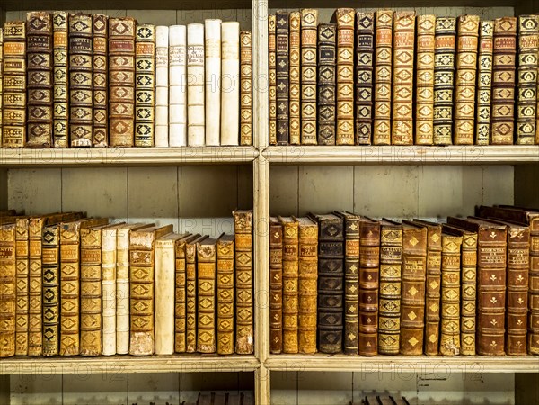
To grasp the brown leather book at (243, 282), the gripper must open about 3 centimeters.
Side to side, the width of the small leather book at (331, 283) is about 4 centimeters.
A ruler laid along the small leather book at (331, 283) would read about 24 centimeters.
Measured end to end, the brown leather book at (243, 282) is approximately 25 centimeters.
